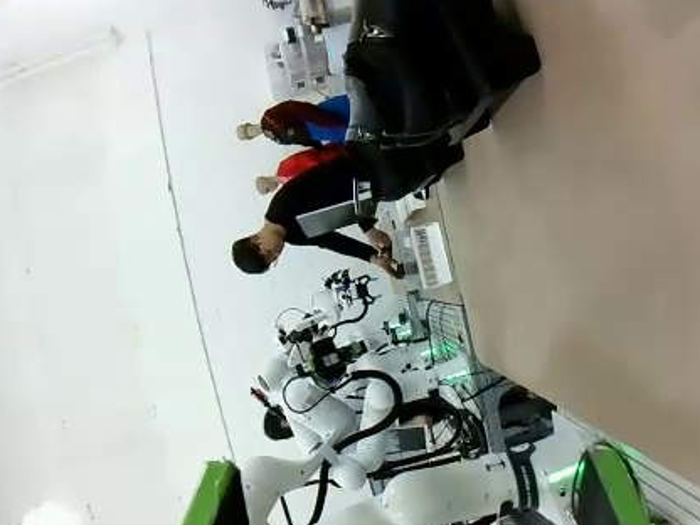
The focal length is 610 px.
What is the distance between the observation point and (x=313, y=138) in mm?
4548

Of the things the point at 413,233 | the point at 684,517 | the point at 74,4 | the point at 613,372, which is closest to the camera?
the point at 613,372

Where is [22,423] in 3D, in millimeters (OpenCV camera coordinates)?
(-2800, 1309, 4562)

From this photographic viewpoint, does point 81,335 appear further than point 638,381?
Yes

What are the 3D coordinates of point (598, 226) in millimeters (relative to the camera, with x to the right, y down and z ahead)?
(228, -36, 533)

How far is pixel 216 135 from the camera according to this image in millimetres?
5011

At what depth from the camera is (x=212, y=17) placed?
15.604 ft

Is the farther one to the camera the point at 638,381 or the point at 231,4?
the point at 231,4

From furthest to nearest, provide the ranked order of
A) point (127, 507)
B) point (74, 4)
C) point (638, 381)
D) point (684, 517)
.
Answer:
point (127, 507), point (74, 4), point (684, 517), point (638, 381)

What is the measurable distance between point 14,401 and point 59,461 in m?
0.644

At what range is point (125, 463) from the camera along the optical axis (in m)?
4.998

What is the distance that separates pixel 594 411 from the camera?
2.042 ft

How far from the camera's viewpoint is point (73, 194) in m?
4.820

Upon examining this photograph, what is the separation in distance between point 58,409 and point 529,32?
16.648 ft

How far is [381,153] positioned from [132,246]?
14.554 ft

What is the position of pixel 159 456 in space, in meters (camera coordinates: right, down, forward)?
(-1.777, 1.757, 5.246)

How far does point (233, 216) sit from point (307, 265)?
77.4 cm

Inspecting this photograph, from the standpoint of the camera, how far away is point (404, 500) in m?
1.013

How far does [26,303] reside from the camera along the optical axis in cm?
461.0

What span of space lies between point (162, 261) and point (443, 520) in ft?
14.758

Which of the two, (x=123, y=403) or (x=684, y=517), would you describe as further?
(x=123, y=403)

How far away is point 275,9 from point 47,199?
2463 millimetres

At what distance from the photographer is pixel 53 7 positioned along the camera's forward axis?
4.443 metres
